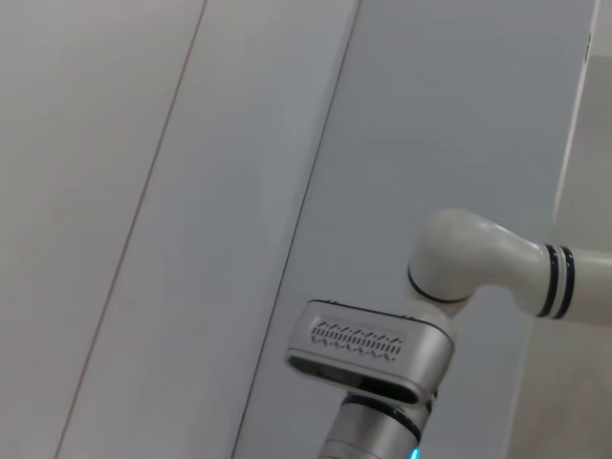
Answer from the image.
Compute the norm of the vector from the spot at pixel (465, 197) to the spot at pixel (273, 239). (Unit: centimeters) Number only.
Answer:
29.3
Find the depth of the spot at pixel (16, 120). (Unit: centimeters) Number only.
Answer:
45.0
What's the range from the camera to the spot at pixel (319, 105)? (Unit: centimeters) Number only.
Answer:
92.2
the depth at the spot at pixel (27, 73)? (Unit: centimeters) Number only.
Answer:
45.1
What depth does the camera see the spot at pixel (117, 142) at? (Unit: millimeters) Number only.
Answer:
548
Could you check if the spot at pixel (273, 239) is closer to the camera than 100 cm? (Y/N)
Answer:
Y
